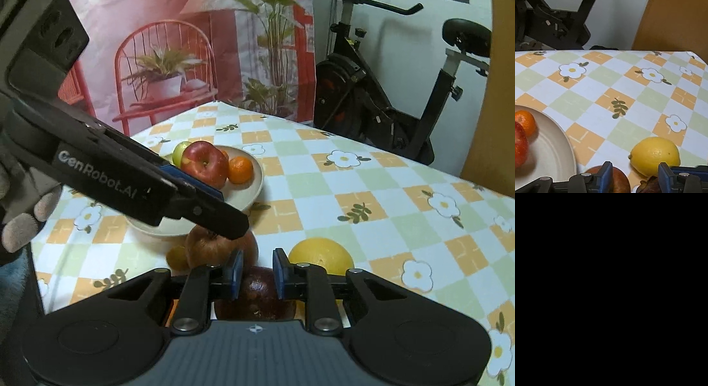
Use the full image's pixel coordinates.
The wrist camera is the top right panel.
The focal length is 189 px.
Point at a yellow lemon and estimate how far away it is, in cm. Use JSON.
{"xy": [655, 156], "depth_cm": 21.9}
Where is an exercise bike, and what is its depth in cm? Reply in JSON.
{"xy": [542, 9], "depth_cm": 65.3}
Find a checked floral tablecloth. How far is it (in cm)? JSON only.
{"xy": [597, 92], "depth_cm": 33.4}
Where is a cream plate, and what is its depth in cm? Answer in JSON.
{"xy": [554, 152], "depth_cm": 22.6}
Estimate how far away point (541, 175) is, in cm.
20.3
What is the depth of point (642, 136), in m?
0.297
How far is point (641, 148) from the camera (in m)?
0.231
